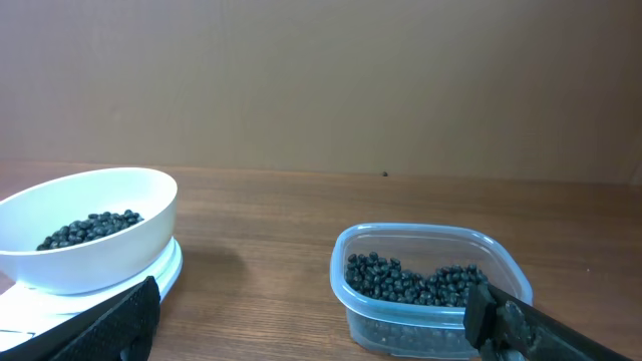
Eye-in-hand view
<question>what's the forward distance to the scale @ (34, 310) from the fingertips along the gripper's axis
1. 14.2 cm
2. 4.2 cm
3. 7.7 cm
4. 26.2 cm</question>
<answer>1.</answer>
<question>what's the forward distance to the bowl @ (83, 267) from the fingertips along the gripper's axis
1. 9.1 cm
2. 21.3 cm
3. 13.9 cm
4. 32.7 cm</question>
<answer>3.</answer>
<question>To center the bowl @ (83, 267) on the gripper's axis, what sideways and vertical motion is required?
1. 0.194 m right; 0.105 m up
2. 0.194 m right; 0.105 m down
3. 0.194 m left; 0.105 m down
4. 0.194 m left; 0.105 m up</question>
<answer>3.</answer>
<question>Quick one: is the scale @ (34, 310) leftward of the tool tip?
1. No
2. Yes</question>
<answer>2.</answer>
